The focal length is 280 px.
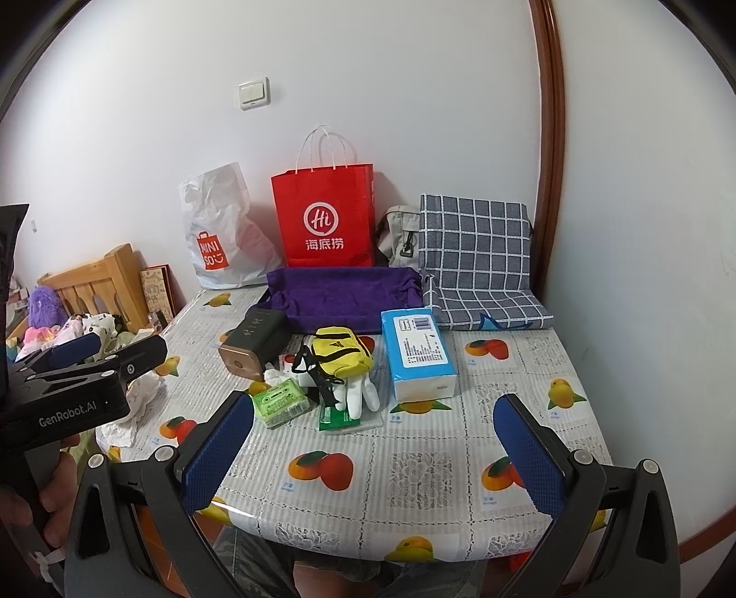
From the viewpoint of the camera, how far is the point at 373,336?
0.530 metres

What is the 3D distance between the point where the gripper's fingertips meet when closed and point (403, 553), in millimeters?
247

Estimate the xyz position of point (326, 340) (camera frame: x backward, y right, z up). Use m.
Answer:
(-0.407, -0.070, -0.040)

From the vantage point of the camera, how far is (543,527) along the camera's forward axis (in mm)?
218

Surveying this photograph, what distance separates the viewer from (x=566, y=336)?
64.0 centimetres

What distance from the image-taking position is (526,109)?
0.540 meters

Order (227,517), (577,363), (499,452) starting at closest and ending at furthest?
(227,517), (499,452), (577,363)

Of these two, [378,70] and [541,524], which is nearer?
[541,524]

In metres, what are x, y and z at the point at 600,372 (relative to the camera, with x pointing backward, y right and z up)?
(-0.473, 0.506, -0.133)

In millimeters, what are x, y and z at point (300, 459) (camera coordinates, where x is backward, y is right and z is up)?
(-328, -97, -192)

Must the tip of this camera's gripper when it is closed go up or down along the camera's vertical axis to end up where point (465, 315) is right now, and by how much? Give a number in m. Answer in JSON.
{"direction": "up", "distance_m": 0.031}

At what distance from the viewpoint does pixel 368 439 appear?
35.3cm

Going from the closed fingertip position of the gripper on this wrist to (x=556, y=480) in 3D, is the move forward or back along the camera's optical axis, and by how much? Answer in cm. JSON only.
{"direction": "back", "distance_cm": 7.0}

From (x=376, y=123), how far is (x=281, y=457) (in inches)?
29.39

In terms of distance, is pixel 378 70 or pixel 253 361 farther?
pixel 378 70

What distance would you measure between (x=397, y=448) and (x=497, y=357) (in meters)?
0.244

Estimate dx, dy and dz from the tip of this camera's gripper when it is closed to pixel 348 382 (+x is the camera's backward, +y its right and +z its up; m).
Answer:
(-0.248, -0.036, -0.059)

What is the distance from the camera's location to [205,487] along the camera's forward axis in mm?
63

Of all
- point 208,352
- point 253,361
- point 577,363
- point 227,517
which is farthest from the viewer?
point 577,363

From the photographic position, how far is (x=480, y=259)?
602mm

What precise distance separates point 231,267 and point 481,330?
59.6 cm

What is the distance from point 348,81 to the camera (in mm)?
545

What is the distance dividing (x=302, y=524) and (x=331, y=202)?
620 millimetres

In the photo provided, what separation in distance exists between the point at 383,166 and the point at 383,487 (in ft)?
2.320

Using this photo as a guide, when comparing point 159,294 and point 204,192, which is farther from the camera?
point 159,294

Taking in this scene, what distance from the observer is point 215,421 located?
3.18 inches

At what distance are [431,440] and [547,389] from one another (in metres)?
0.220
